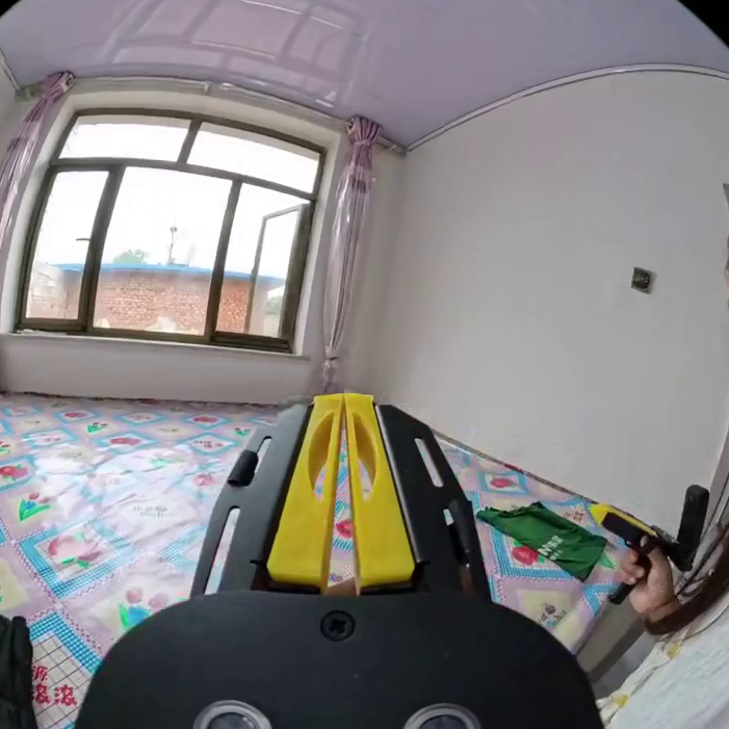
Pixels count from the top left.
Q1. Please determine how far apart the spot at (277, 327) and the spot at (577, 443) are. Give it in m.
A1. 2.229 metres

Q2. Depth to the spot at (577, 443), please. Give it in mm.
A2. 1123 millimetres

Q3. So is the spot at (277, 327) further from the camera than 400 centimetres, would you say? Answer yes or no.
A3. No

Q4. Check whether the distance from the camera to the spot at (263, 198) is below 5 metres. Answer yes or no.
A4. Yes

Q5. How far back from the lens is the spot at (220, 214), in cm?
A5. 212.1 centimetres

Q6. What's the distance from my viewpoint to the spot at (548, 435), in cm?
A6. 125.8 centimetres

